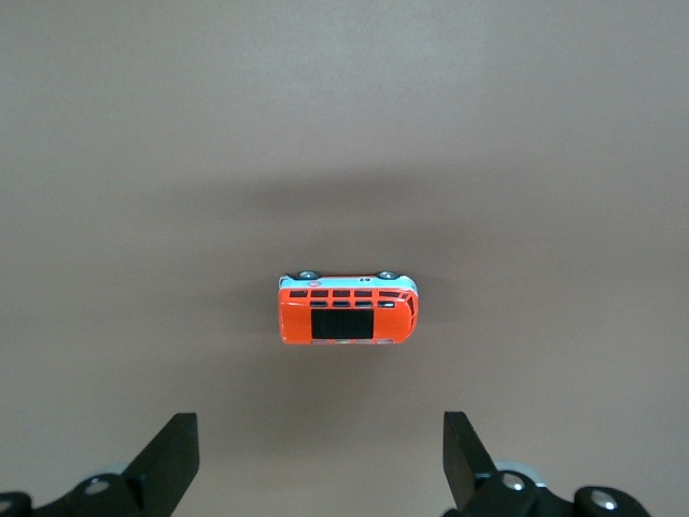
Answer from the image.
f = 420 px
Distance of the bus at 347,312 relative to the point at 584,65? approx. 275 mm
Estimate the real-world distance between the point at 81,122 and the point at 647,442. approx. 643 mm
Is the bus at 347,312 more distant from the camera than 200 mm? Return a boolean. true
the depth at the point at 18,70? approx. 326 mm
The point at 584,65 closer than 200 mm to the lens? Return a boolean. false
